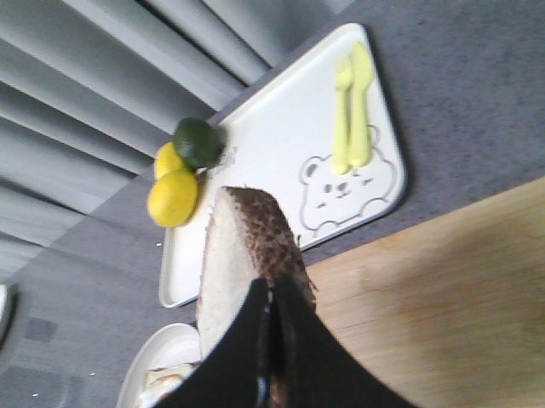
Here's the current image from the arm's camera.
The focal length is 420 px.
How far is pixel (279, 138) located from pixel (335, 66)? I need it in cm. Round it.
Around 11 cm
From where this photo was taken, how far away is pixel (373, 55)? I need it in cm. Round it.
Around 47 cm
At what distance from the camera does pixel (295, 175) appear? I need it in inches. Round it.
Around 19 in
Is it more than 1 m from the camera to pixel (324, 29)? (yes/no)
No
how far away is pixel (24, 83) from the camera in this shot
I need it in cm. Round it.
Around 65 cm
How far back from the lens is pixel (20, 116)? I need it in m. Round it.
Around 0.70 m
